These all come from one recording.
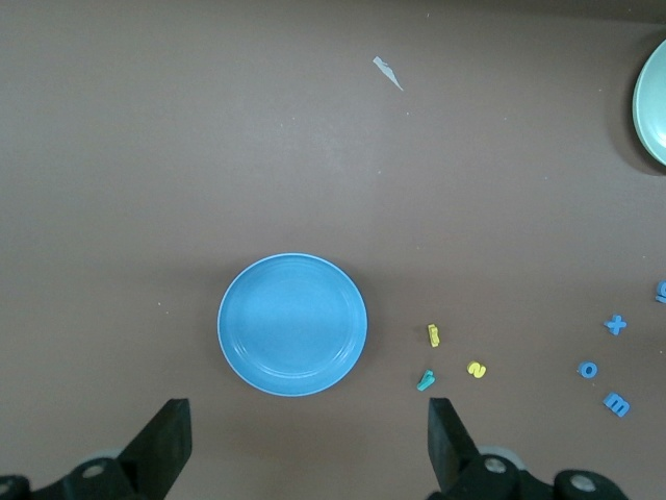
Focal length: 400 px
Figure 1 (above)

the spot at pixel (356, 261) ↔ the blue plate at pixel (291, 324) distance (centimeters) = 12.4
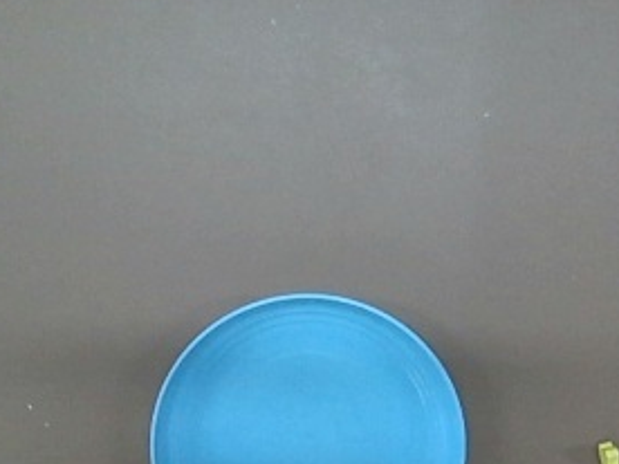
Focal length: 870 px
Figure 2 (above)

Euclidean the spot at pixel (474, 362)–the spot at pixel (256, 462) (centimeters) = 15.6
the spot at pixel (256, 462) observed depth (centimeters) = 55.7
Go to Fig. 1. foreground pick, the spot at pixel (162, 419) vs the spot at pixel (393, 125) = spot at pixel (162, 419)
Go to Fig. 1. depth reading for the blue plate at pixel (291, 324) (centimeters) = 55.9
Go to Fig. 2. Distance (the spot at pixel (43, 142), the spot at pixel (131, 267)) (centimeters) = 9.4
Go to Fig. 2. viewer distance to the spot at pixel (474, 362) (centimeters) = 55.6
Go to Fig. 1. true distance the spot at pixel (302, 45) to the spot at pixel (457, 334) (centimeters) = 44.8
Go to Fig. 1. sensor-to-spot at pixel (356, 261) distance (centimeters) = 55.9
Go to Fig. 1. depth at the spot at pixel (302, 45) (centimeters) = 51.6
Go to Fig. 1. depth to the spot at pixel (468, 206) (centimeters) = 56.0
